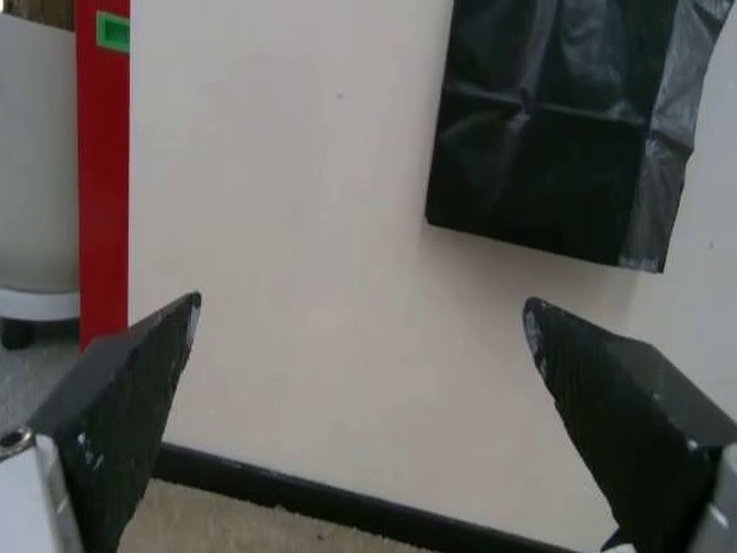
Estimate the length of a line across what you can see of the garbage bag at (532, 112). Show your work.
Actual size ≈ 27.7 cm
Endpoints: (442, 100), (692, 136)
Apparent size = √((692 - 442)² + (136 - 100)²) = 253 px
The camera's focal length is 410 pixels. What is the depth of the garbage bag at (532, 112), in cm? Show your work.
Depth = focal length · actual size / apparent size = 410 · 27.7 / 253 = 44.9 cm
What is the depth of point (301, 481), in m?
0.68
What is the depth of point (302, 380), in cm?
63.2
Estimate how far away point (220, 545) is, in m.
0.61
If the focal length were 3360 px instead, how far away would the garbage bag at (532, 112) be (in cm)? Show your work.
Depth = focal length · actual size / apparent size = 3360 · 27.7 / 253 = 367.9 cm
